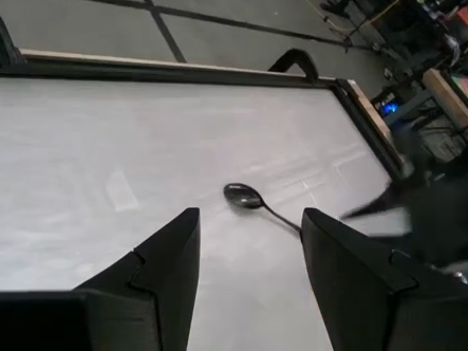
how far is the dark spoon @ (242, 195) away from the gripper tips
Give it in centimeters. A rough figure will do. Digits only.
35
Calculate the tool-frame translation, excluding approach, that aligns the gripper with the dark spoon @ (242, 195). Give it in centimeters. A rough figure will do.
2 to the right, then 14 down
